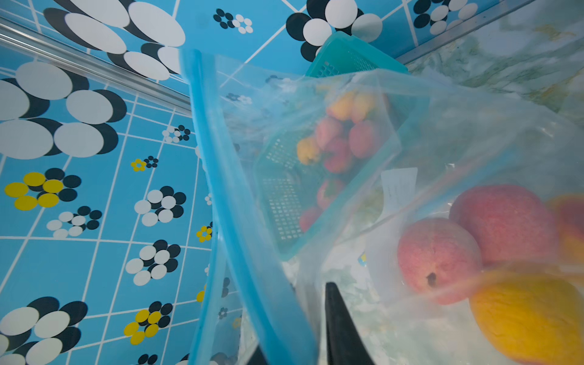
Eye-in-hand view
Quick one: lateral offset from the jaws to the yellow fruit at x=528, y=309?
176 mm right
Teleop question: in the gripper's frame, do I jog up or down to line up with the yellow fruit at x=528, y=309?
down
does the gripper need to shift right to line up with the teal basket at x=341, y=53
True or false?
true
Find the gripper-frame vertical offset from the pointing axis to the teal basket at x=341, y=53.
113 mm up
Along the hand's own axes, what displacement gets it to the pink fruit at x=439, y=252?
136 mm right / 67 mm down / 92 mm forward
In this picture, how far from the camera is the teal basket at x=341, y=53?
399 mm
